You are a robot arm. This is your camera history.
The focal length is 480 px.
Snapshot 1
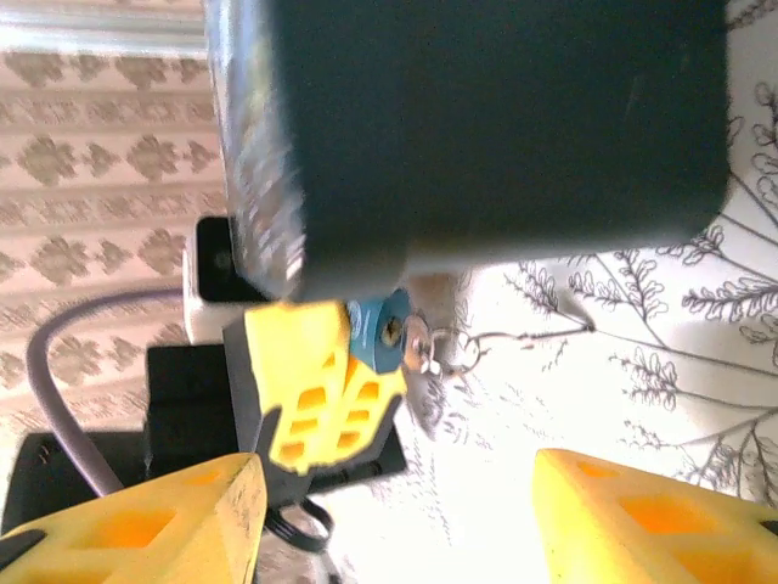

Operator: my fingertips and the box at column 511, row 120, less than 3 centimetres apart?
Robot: No.
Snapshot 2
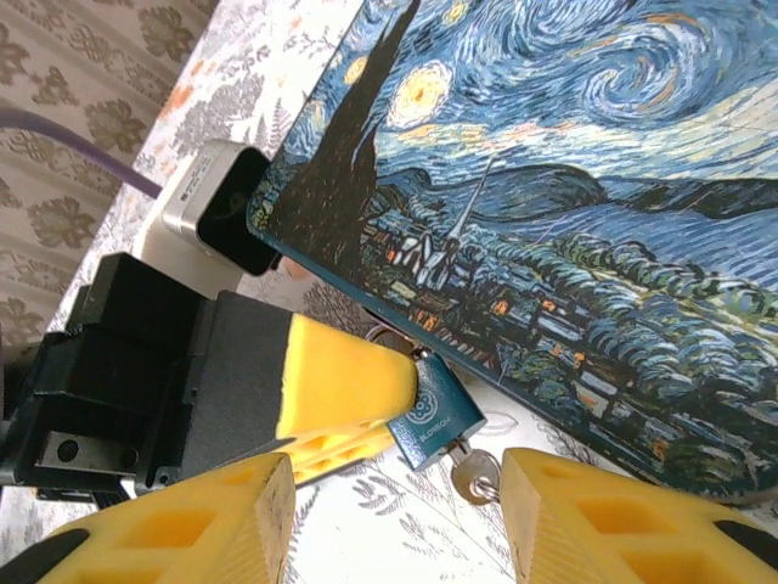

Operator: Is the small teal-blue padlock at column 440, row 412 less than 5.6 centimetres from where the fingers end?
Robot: Yes.
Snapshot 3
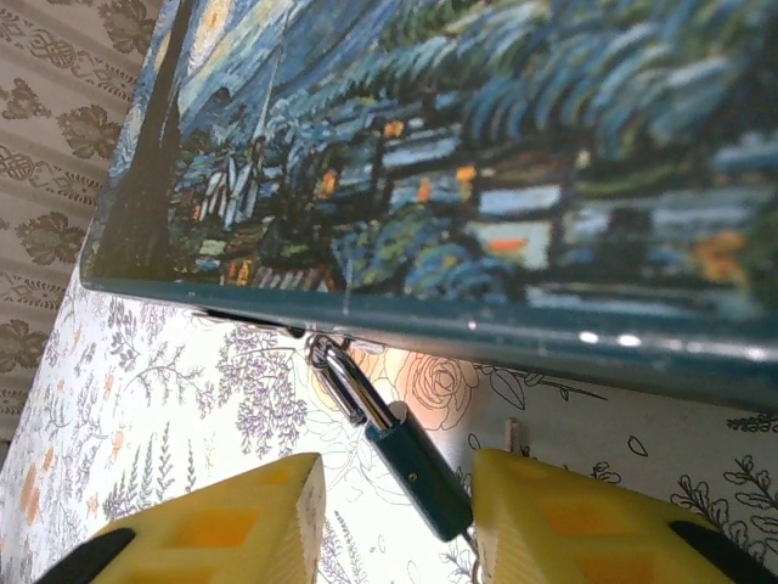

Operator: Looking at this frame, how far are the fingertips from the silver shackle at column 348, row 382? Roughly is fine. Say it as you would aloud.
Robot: Two centimetres.
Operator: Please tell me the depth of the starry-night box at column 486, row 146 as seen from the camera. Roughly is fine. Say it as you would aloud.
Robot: Four centimetres.
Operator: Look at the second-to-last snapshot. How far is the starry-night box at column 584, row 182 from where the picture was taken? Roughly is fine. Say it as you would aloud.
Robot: Nine centimetres.
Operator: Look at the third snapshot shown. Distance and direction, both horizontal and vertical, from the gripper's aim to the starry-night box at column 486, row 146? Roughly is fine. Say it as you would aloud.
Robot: Right one centimetre, up seven centimetres.
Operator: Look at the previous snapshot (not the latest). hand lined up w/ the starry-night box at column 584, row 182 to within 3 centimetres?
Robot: No.
